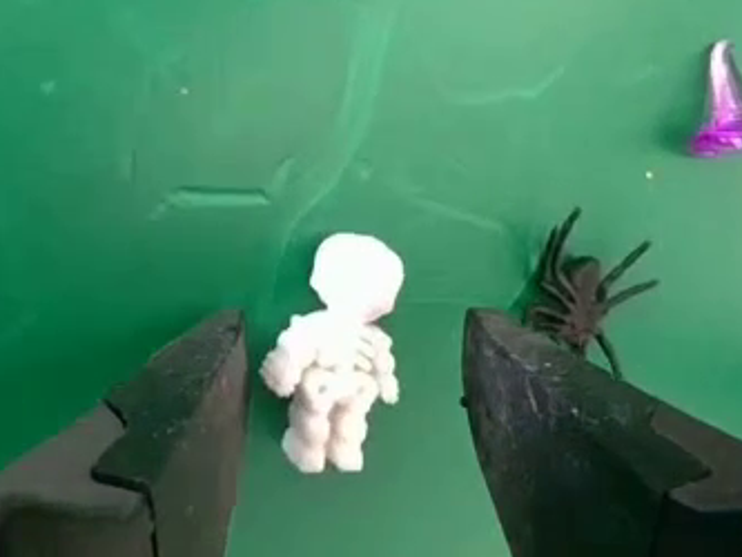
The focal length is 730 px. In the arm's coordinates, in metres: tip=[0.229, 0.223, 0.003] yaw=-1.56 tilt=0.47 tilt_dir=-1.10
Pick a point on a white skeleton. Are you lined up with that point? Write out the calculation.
White skeleton: at (335, 377)
Spot straight below the gripper: (365, 342)
Gap right in the image ≈ -0.005 m
Gap up in the image ≈ -0.005 m
Image right, in the arm's axes = (cos(yaw), sin(yaw)) = (cos(-1.56), sin(-1.56)) = (0.011, -1.000)
Image up, in the arm's axes = (-sin(yaw), cos(yaw)) = (1.000, 0.011)
Move = gap right × image right + gap up × image up = -0.005 × (0.011, -1.000) + (-0.005) × (1.000, 0.011) = (-0.005, 0.005) m
Goal = tip + move = (0.229, 0.223) + (-0.005, 0.005) = (0.224, 0.228) m
Length of the move = √((-0.005)² + 0.005²) = 0.007 m
Lined up (within 0.02 m)? 0.007 < 0.02, so yes
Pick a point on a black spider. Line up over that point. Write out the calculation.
Black spider: at (580, 301)
Spot straight below the gripper: (365, 342)
Gap right in the image ≈ 0.046 m
Gap up in the image ≈ 0.001 m
Image right, in the arm's axes = (cos(yaw), sin(yaw)) = (cos(-1.56), sin(-1.56)) = (0.011, -1.000)
Image up, in the arm's axes = (-sin(yaw), cos(yaw)) = (1.000, 0.011)
Move = gap right × image right + gap up × image up = 0.046 × (0.011, -1.000) + 0.001 × (1.000, 0.011) = (0.002, -0.046) m
Goal = tip + move = (0.229, 0.223) + (0.002, -0.046) = (0.231, 0.177) m
Length of the move = √(0.002² + (-0.046)²) = 0.046 m
Lined up to begin with (within 0.02 m)? 0.046 ≥ 0.02, so no
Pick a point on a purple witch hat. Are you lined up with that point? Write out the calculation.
Purple witch hat: at (736, 105)
Spot straight below the gripper: (365, 342)
Gap right in the image ≈ 0.085 m
Gap up in the image ≈ 0.036 m
Image right, in the arm's axes = (cos(yaw), sin(yaw)) = (cos(-1.56), sin(-1.56)) = (0.011, -1.000)
Image up, in the arm's axes = (-sin(yaw), cos(yaw)) = (1.000, 0.011)
Move = gap right × image right + gap up × image up = 0.085 × (0.011, -1.000) + 0.036 × (1.000, 0.011) = (0.037, -0.085) m
Goal = tip + move = (0.229, 0.223) + (0.037, -0.085) = (0.266, 0.138) m
Length of the move = √(0.037² + (-0.085)²) = 0.093 m
Lined up (within 0.02 m)? 0.093 ≥ 0.02, so no
